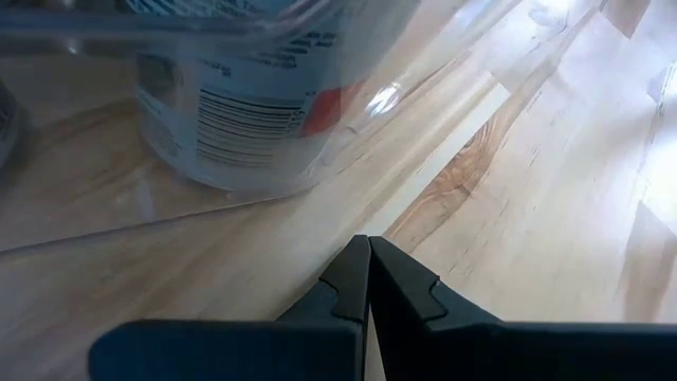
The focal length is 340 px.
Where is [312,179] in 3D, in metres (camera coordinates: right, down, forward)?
(-0.010, -0.005, 0.114)

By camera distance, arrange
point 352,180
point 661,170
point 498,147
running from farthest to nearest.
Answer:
1. point 661,170
2. point 498,147
3. point 352,180

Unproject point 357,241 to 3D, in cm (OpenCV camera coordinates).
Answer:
(0.5, 1.4, 10.0)

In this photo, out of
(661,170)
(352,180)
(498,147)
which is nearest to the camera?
(352,180)

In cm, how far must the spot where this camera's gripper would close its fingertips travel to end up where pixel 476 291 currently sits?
4.3

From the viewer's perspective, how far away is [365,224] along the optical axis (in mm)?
115

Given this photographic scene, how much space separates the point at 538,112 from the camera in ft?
0.61

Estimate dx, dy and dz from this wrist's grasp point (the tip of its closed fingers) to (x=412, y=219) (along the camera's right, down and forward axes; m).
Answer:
(0.015, -0.010, 0.014)

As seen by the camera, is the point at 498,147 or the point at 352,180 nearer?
the point at 352,180

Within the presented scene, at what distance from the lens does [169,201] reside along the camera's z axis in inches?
3.71

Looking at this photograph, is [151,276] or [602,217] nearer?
[151,276]

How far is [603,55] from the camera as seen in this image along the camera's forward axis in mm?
256

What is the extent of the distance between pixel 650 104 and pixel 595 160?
0.12 m

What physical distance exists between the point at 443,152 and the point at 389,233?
4.9cm

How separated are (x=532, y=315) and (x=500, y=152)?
72mm

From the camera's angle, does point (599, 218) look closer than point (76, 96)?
No

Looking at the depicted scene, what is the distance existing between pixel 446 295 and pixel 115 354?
55 millimetres

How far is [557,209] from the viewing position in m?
0.16

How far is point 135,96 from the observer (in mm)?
103

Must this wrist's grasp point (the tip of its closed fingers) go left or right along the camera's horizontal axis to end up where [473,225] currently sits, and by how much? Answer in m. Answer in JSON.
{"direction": "right", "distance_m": 0.041}

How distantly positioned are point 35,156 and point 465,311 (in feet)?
0.35

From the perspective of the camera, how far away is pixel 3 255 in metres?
0.08

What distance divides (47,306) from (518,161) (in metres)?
0.18

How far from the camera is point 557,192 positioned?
0.16 metres

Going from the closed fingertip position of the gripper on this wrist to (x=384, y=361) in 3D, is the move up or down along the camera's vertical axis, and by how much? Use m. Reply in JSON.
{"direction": "down", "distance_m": 0.022}

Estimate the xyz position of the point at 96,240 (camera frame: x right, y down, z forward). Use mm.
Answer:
(-60, 12, 84)

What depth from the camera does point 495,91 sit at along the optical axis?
17.9cm
